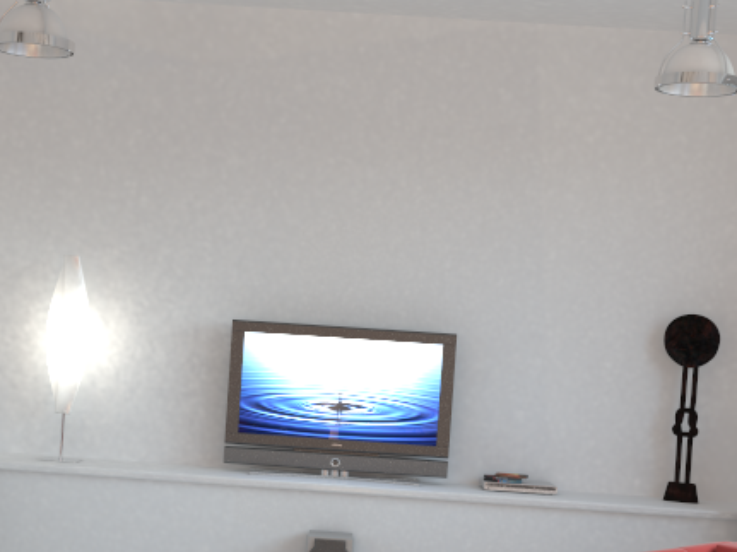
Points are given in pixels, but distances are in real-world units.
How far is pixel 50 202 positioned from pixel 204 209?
3.15 feet

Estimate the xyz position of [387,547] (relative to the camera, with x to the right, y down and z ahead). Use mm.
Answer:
(110, 1580, 8741)

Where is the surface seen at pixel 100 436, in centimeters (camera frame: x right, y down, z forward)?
(-167, 100, 934)

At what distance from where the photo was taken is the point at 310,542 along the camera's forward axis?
841 cm

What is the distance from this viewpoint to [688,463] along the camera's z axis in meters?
9.15

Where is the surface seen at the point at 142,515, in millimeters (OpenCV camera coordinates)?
(-1318, 1396, 8729)

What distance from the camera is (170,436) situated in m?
9.35

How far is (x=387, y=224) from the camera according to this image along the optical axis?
9424mm

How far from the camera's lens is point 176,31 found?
946 cm

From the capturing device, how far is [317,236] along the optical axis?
9414mm

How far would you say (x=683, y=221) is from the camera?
9449 millimetres

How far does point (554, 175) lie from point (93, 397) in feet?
10.4

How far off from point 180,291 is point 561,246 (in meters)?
2.37

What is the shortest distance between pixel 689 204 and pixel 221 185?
2876 millimetres

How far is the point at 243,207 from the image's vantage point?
9.42 m

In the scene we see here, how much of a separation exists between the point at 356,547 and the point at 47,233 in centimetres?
275

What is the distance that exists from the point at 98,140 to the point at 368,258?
6.00ft

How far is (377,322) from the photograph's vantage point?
9.39 metres
